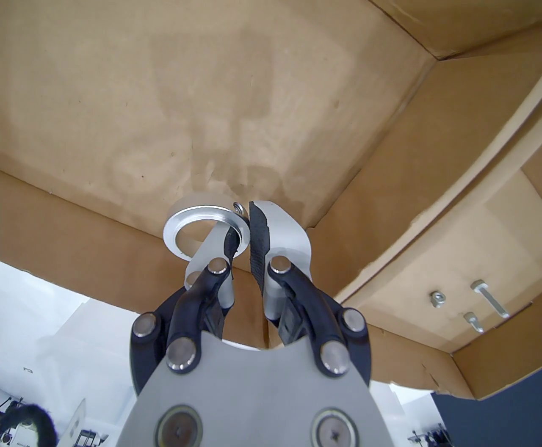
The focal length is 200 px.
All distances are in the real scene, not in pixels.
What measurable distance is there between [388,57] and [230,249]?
0.457 feet

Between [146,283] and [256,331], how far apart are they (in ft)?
0.279

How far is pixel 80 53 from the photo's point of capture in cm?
10.8

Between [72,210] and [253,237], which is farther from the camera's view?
[72,210]

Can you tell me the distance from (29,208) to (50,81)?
3.46 inches

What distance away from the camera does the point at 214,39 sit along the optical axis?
0.346ft

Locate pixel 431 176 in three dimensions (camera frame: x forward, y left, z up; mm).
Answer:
(86, -78, 17)

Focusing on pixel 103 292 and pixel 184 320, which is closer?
pixel 184 320

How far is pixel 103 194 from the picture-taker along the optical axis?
153mm

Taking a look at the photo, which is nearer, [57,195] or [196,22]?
[196,22]

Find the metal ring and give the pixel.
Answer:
(199, 211)

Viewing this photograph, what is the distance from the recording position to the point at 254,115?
12.4 cm

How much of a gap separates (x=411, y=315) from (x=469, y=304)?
7.1cm

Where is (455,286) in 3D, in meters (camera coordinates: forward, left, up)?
(0.199, -0.209, -0.076)

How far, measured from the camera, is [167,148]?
0.443 feet

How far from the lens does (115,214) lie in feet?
0.529

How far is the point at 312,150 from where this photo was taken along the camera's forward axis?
5.22 inches

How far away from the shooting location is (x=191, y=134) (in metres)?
0.130
